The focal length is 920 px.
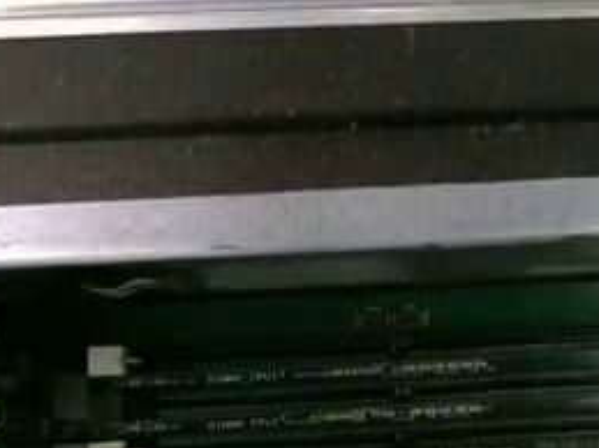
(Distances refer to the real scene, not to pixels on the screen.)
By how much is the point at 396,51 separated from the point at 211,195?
0.02 m

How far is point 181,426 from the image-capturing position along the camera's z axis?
21.6 cm

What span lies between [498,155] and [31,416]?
0.565 ft

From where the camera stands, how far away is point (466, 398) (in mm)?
215

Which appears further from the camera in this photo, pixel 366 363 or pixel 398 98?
pixel 366 363

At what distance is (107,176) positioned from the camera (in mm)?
74

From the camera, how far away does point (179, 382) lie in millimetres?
218

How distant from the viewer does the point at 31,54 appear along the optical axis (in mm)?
74

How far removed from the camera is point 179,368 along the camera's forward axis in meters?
0.22

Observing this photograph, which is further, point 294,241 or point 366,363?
point 366,363

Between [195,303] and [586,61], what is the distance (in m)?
0.16

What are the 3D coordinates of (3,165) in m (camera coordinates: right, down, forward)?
(-0.023, -0.005, 0.075)

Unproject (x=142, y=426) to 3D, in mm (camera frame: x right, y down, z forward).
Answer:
(-36, 46, 215)

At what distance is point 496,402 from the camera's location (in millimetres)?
215

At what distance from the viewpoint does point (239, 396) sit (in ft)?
0.71

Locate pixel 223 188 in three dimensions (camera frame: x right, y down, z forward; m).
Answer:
(-0.006, -0.003, 0.074)

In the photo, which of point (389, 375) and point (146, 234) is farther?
point (389, 375)

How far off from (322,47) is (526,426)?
0.530 feet

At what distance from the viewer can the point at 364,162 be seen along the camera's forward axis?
7.4cm

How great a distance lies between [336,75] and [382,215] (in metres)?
0.01
